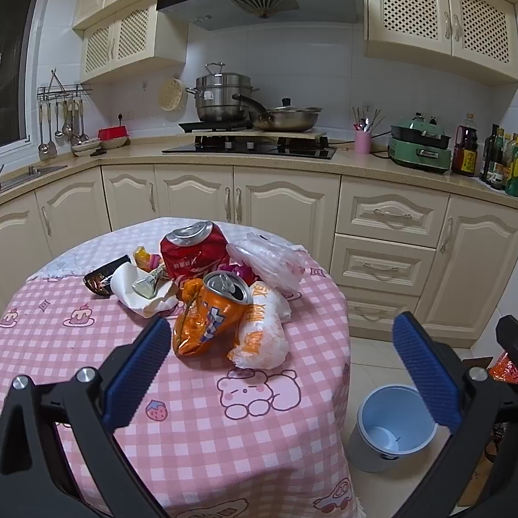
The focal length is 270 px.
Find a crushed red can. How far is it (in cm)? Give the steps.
Position in the image: (194, 250)
Edges: (164, 262), (226, 240)
Size in the image = √((226 − 164)² + (262 − 240)²) = 66 px
Real size ≈ 9.3 cm
Distance from the camera = focal length × real size ÷ size in the image = 270 × 9.3 ÷ 66 = 38.0 cm
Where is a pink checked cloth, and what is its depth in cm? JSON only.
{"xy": [218, 441], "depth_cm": 18.3}
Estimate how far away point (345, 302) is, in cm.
37.5
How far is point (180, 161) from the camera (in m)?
1.050
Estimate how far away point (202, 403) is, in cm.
21.8
